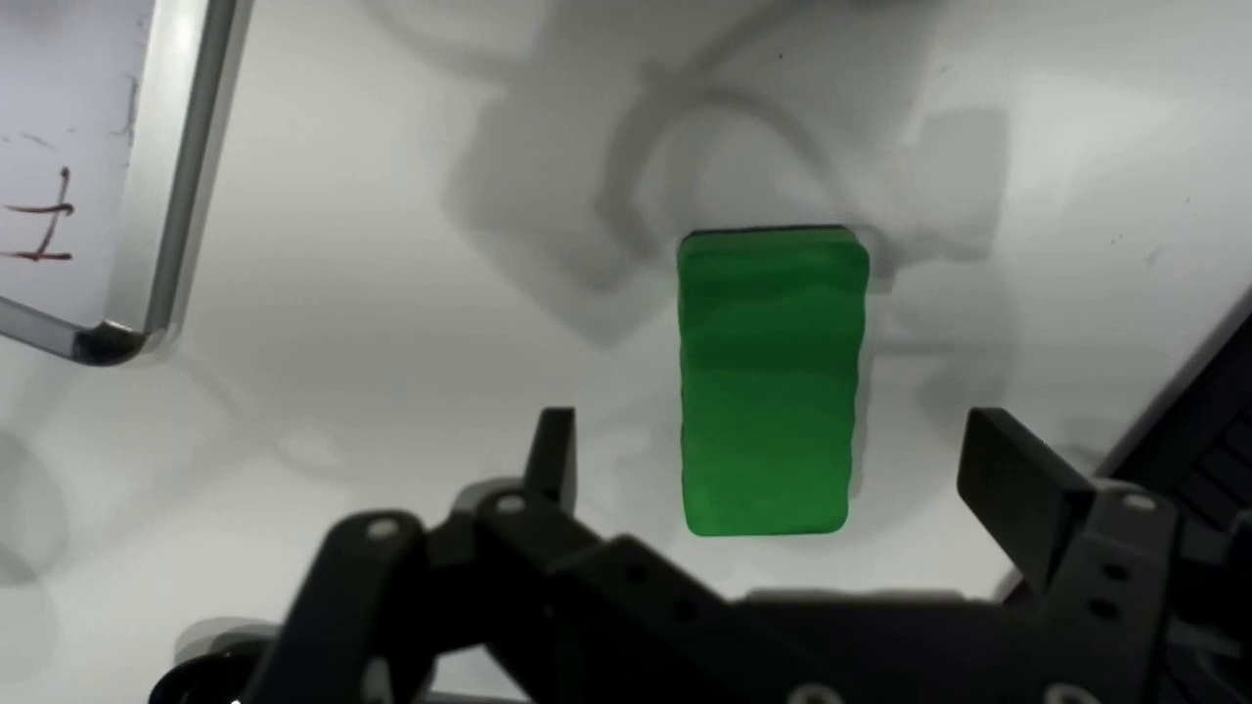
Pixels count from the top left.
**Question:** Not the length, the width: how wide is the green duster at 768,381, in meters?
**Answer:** Approximately 0.06 meters

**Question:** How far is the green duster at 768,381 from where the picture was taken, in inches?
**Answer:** Approximately 9 inches

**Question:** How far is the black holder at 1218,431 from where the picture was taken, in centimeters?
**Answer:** Approximately 22 centimeters

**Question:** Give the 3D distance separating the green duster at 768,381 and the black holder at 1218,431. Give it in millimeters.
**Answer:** Approximately 143 millimeters

